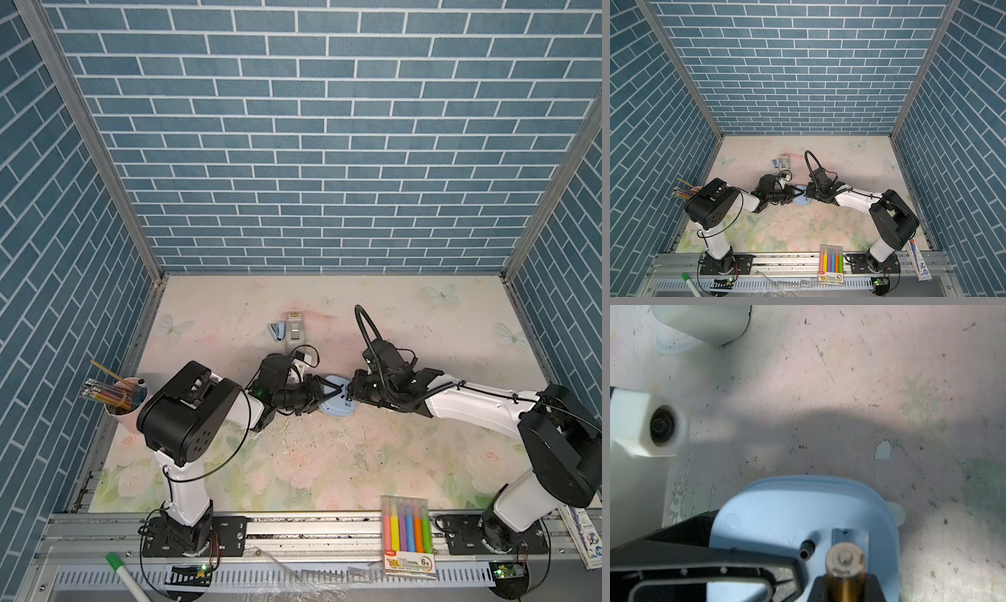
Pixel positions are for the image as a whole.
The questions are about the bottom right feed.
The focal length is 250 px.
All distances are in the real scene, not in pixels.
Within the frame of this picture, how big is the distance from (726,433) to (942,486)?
0.587ft

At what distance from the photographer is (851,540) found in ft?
0.351

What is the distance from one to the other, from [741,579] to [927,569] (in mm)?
95

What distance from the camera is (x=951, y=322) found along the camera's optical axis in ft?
0.377

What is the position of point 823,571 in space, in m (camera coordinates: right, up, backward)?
(0.008, -0.049, -0.111)

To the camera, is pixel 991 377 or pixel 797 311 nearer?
pixel 991 377

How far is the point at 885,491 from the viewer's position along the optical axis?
5.56 inches

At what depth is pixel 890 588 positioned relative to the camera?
107 mm

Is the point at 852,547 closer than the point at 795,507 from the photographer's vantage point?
Yes

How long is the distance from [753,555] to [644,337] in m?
0.305

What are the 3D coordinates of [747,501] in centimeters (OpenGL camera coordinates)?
(-2.7, -2.1, -11.9)

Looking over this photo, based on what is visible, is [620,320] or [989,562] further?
[620,320]

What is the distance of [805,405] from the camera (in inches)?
6.82

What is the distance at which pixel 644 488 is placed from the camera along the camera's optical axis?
6.11 inches

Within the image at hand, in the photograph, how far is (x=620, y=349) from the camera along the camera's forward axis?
35.3cm

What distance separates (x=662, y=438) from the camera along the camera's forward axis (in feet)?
0.479

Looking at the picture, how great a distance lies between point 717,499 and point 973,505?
0.208 m
